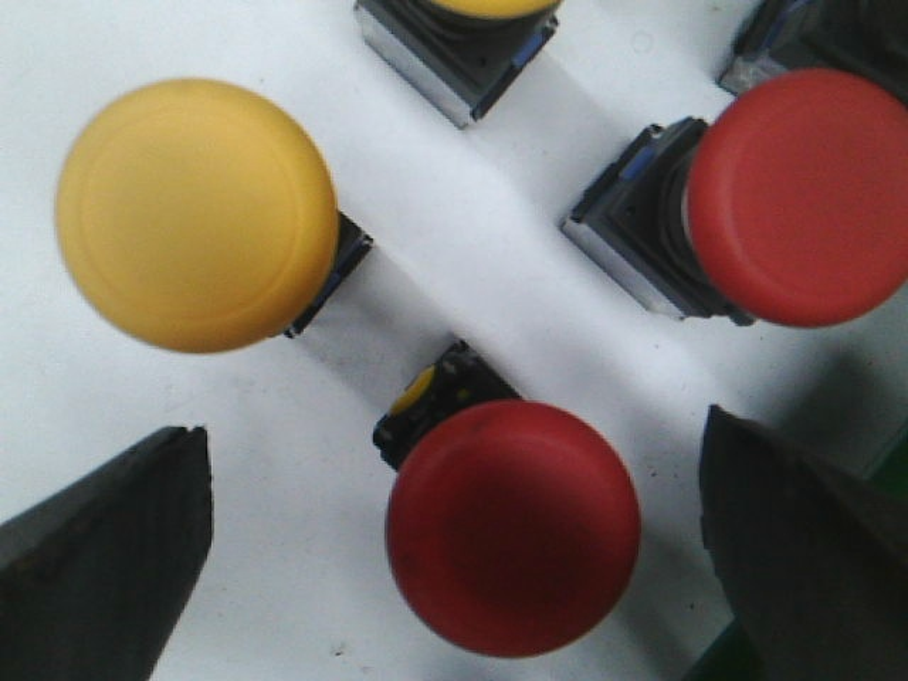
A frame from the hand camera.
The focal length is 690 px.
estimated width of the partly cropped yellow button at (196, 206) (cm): 4
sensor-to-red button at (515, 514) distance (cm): 10
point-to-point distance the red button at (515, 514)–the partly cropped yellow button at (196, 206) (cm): 6
